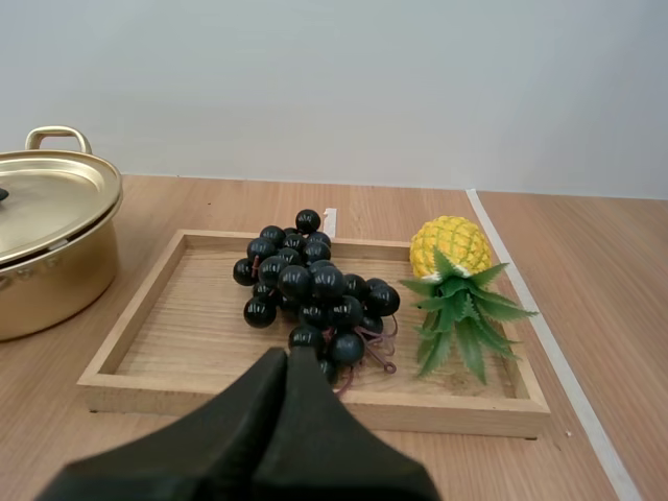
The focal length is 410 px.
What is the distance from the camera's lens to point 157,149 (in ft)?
1.516

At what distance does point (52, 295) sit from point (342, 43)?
0.329 metres

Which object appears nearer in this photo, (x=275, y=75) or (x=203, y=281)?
(x=203, y=281)

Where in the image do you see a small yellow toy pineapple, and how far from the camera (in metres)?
(451, 261), 0.270 metres

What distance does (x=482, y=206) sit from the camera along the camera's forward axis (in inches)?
17.73

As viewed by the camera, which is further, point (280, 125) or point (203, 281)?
point (280, 125)

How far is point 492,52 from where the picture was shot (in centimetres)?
39.1

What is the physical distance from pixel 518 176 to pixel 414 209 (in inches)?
5.33

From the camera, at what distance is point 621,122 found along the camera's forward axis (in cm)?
42.7

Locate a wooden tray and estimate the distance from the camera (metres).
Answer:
[157,335], 0.270 metres

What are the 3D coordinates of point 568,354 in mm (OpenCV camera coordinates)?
(161, 69, 278)

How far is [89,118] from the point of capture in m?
0.443

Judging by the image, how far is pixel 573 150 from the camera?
0.447m

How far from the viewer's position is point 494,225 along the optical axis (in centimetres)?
41.6

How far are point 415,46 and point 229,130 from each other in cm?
21.4

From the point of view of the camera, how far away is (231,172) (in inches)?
18.76

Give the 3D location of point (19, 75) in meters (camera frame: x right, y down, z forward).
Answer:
(-0.331, -0.187, 0.418)

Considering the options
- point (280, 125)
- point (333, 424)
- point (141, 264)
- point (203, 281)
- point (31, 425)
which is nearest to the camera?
point (333, 424)

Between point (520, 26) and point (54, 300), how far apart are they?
45.1 cm
